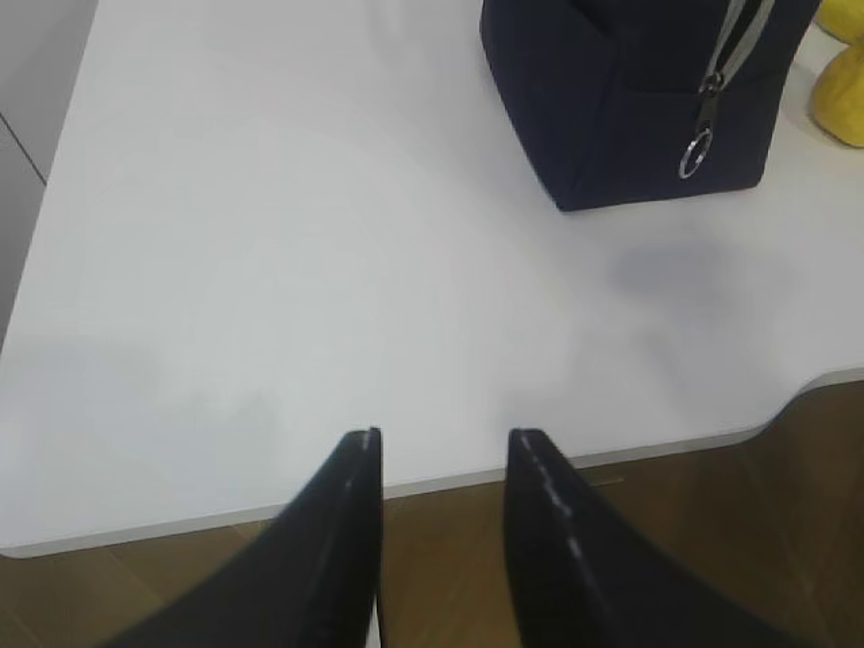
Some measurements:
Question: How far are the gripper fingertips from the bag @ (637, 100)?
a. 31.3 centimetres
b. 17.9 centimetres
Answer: a. 31.3 centimetres

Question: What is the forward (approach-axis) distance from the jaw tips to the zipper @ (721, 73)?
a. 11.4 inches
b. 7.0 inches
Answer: a. 11.4 inches

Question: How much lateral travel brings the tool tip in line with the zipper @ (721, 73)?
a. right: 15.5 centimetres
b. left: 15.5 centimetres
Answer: a. right: 15.5 centimetres

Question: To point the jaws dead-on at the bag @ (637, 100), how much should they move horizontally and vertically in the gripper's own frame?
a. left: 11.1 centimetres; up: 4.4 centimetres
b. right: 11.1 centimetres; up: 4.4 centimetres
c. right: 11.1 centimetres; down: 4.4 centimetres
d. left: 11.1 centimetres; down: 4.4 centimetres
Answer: b. right: 11.1 centimetres; up: 4.4 centimetres

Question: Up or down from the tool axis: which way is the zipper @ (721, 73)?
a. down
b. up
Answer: b. up

